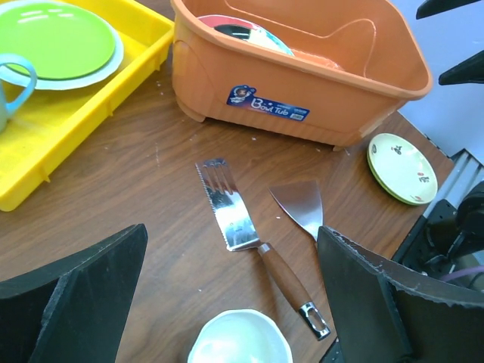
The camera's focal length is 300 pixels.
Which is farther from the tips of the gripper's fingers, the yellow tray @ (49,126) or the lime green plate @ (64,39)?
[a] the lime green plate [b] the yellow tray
a
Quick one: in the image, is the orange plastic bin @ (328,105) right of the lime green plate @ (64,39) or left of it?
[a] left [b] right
b
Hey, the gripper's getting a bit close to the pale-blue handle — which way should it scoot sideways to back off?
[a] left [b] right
b
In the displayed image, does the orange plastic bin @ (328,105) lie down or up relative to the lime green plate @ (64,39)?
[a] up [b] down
b
